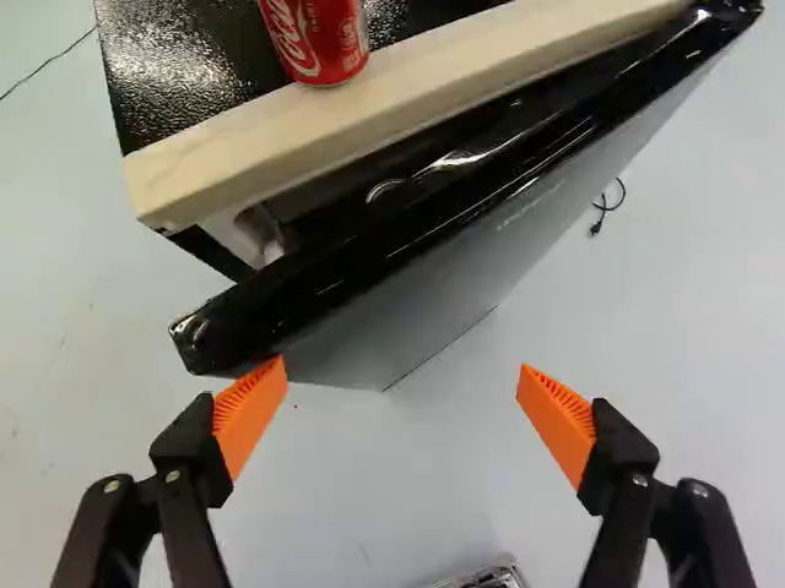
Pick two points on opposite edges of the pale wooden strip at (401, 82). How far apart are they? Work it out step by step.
Physical size ≈ 5.7 cm
Endpoints: (386, 48), (421, 129)
Size in the image = √((421 - 386)² + (129 - 48)²) = 88 px
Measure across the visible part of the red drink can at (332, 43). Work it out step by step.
Physical size ≈ 5.5 cm
Endpoints: (274, 43), (367, 43)
Size in the image = 367 - 274 = 93 px
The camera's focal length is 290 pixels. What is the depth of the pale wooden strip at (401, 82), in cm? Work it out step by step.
Depth = focal length · physical size / size in the image = 290 · 5.7 / 88 = 18.8 cm
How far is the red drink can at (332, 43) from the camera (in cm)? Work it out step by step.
Depth = focal length · physical size / size in the image = 290 · 5.5 / 93 = 17.2 cm
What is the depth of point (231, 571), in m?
0.742
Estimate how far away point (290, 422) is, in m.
0.858
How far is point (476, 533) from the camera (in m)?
0.775
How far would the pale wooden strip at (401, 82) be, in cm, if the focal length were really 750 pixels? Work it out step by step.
Depth = focal length · physical size / size in the image = 750 · 5.7 / 88 = 48.6 cm
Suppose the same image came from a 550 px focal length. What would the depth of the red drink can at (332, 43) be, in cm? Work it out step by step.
Depth = focal length · physical size / size in the image = 550 · 5.5 / 93 = 32.5 cm
